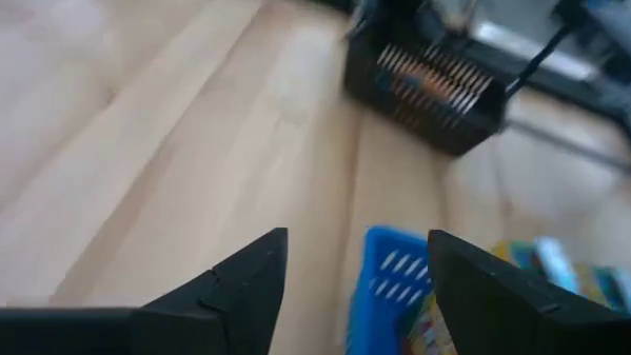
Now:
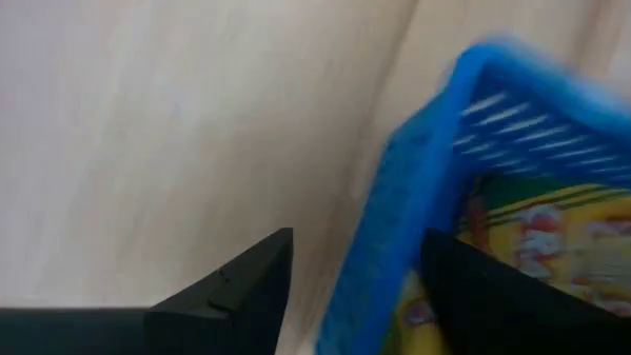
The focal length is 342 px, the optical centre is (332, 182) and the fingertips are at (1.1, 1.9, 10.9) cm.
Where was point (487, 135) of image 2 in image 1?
[395, 279]
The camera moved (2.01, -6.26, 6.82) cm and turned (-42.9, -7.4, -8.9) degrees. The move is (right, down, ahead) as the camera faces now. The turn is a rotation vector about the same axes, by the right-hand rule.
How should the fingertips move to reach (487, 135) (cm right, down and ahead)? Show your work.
In image 1: (395, 279)
Lens distortion: small
Without the rotation = (395, 279) rotated by (42.9, 7.4, 8.9) degrees = (455, 21)
Shift in y = 21 - 135 = -114 px
Pixels from centre = 21 - 182 = -161 px
Depth = (focal length · move down - pixels from centre · move ahead) / shift = (342 · (-6.26) - (-161) · 6.82) / (-114) = (-2140.92 - (-1098.02)) / (-114) = -1042.9 / (-114) = 9.1 cm
Right of the camera = (x - centre x) · depth / focal length = (487 - 332) · 9.1 / 342 = 4.1 cm
Down from the camera = (y - centre y) · depth / focal length = (135 - 182) · 9.1 / 342 = -1.3 cm
Offset = (right, down, depth) - fingertips = (4.1, -1.3, 9.1) - (1.1, 1.9, 10.9) = (3.0, -3.2, -1.8) cm
If I closed now, would that point be between the fingertips? no
